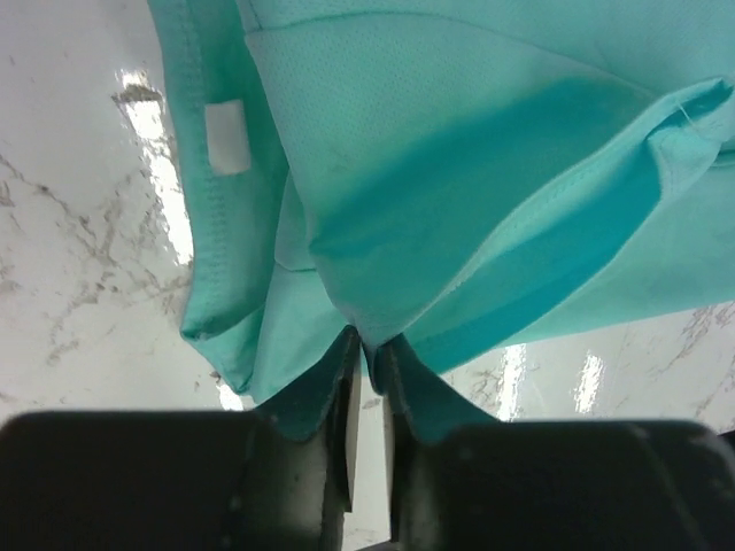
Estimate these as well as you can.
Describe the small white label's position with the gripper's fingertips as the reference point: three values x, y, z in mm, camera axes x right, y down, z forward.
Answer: (-50, -66, 9)
